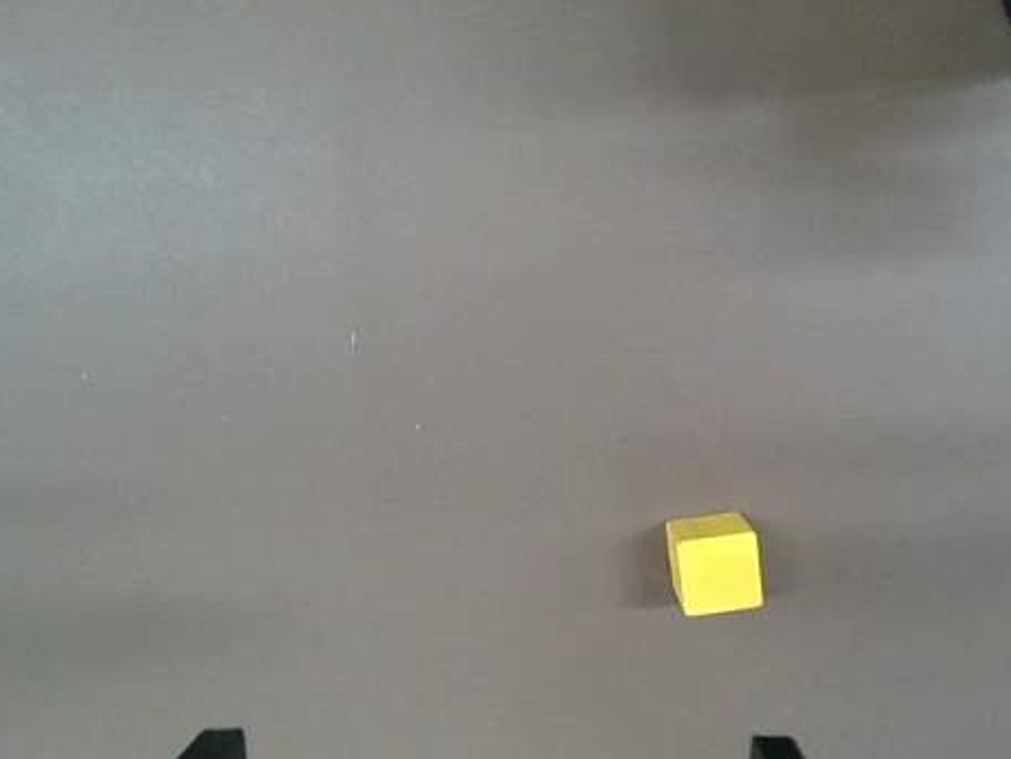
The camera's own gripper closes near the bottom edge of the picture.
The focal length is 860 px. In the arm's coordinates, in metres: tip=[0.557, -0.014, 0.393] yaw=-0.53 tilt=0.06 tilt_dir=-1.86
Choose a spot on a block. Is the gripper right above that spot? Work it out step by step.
Block: pixel (713, 547)
Spot straight below the gripper: (531, 433)
Gap right in the image ≈ 0.110 m
Gap up in the image ≈ -0.065 m
Image right, in the arm's axes = (cos(yaw), sin(yaw)) = (cos(-0.53), sin(-0.53)) = (0.863, -0.506)
Image up, in the arm's axes = (-sin(yaw), cos(yaw)) = (0.506, 0.863)
Move = gap right × image right + gap up × image up = 0.110 × (0.863, -0.506) + (-0.065) × (0.506, 0.863) = (0.062, -0.112) m
Target = tip + move = (0.557, -0.014) + (0.062, -0.112) = (0.619, -0.126) m
Length of the move = √(0.062² + (-0.112)²) = 0.128 m
Lined up (within 0.02 m)? 0.128 ≥ 0.02, so no
